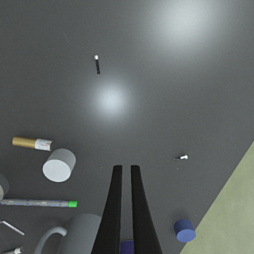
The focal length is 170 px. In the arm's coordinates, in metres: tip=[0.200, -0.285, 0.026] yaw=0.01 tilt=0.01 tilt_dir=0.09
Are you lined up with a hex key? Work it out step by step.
Hex key: pixel (10, 226)
Where the gripper would land: (125, 113)
Gap right in the image ≈ -0.213 m
Gap up in the image ≈ -0.215 m
Image right, in the arm's axes = (cos(yaw), sin(yaw)) = (cos(0.01), sin(0.01)) = (1.000, 0.010)
Image up, in the arm's axes = (-sin(yaw), cos(yaw)) = (-0.010, 1.000)
Move = gap right × image right + gap up × image up = -0.213 × (1.000, 0.010) + (-0.215) × (-0.010, 1.000) = (-0.211, -0.217) m
Goal = tip + move = (0.200, -0.285) + (-0.211, -0.217) = (-0.011, -0.502) m
Length of the move = √((-0.211)² + (-0.217)²) = 0.303 m
Lined up (within 0.02 m)? 0.303 ≥ 0.02, so no
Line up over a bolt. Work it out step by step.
Bolt: pixel (97, 65)
Where the gripper would land: (125, 113)
Gap right in the image ≈ -0.033 m
Gap up in the image ≈ 0.063 m
Image right, in the arm's axes = (cos(yaw), sin(yaw)) = (cos(0.01), sin(0.01)) = (1.000, 0.010)
Image up, in the arm's axes = (-sin(yaw), cos(yaw)) = (-0.010, 1.000)
Move = gap right × image right + gap up × image up = -0.033 × (1.000, 0.010) + 0.063 × (-0.010, 1.000) = (-0.034, 0.063) m
Goal = tip + move = (0.200, -0.285) + (-0.034, 0.063) = (0.166, -0.222) m
Length of the move = √((-0.034)² + 0.063²) = 0.072 m
Already lined up (within 0.02 m)? 0.072 ≥ 0.02, so no
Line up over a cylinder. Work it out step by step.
Cylinder: pixel (59, 165)
Where the gripper would land: (125, 113)
Gap right in the image ≈ -0.091 m
Gap up in the image ≈ -0.064 m
Image right, in the arm's axes = (cos(yaw), sin(yaw)) = (cos(0.01), sin(0.01)) = (1.000, 0.010)
Image up, in the arm's axes = (-sin(yaw), cos(yaw)) = (-0.010, 1.000)
Move = gap right × image right + gap up × image up = -0.091 × (1.000, 0.010) + (-0.064) × (-0.010, 1.000) = (-0.090, -0.065) m
Goal = tip + move = (0.200, -0.285) + (-0.090, -0.065) = (0.110, -0.350) m
Length of the move = √((-0.090)² + (-0.065)²) = 0.111 m
Already lined up (within 0.02 m)? 0.111 ≥ 0.02, so no
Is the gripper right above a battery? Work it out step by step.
Battery: pixel (32, 143)
Where the gripper would land: (125, 113)
Gap right in the image ≈ -0.128 m
Gap up in the image ≈ -0.037 m
Image right, in the arm's axes = (cos(yaw), sin(yaw)) = (cos(0.01), sin(0.01)) = (1.000, 0.010)
Image up, in the arm's axes = (-sin(yaw), cos(yaw)) = (-0.010, 1.000)
Move = gap right × image right + gap up × image up = -0.128 × (1.000, 0.010) + (-0.037) × (-0.010, 1.000) = (-0.128, -0.038) m
Goal = tip + move = (0.200, -0.285) + (-0.128, -0.038) = (0.072, -0.323) m
Length of the move = √((-0.128)² + (-0.038)²) = 0.134 m
Lined up (within 0.02 m)? 0.134 ≥ 0.02, so no
